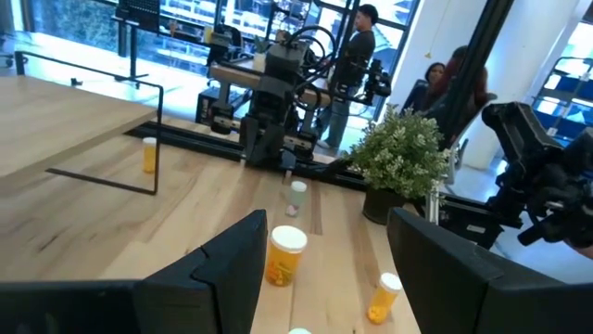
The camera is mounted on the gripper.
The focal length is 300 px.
Give the horizontal offset in the image from the fingertips to the white cap at x=289, y=237. In centimeters, please.
=> left by 2.3
What advance is still needed to bring the fingertips level with the white cap at x=289, y=237, in centimeters? Leave out the unit.
=> 22.5
Which one, up or down in the camera frame, makes the tool point straight at the white cap at x=289, y=237?
=> down
What is the current distance between the fingertips and the smaller bottle at x=390, y=283, in centimeters? Leave out the unit.
=> 28.3
From the fingertips, how far forward (along the gripper axis) is the potted plant at x=396, y=157, in centimeters? Leave out the unit.
=> 38.4
